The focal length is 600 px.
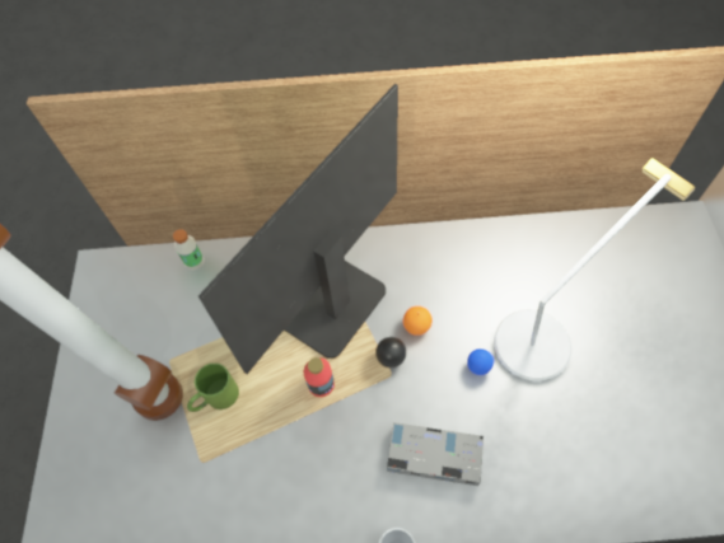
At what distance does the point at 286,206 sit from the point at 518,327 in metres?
0.624

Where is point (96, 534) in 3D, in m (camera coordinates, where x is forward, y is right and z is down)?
(1.158, -0.501, 0.497)

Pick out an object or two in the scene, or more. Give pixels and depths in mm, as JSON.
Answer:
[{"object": "box", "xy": [435, 454], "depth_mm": 1166}, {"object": "monitor", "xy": [312, 251], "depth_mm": 1119}, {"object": "bottle", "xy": [187, 249], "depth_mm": 1367}, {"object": "ball", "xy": [480, 361], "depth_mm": 1236}]

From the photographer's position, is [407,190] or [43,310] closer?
[43,310]

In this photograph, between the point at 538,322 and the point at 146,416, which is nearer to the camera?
the point at 538,322

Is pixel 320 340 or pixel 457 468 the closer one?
pixel 457 468

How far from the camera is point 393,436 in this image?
1.186 meters

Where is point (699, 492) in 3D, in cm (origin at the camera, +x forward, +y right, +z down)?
(114.3, 64.6, 42.4)

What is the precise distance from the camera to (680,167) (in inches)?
93.84

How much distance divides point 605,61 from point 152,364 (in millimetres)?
1147

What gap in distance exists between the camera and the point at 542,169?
5.355 feet

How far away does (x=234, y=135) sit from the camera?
1.441m

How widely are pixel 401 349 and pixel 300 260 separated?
30.7cm

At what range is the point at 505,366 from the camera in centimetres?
127.1

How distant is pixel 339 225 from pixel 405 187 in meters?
0.541

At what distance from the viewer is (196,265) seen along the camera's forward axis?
1.424 m

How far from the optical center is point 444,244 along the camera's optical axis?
144.3 centimetres

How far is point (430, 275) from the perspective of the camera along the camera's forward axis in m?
1.403
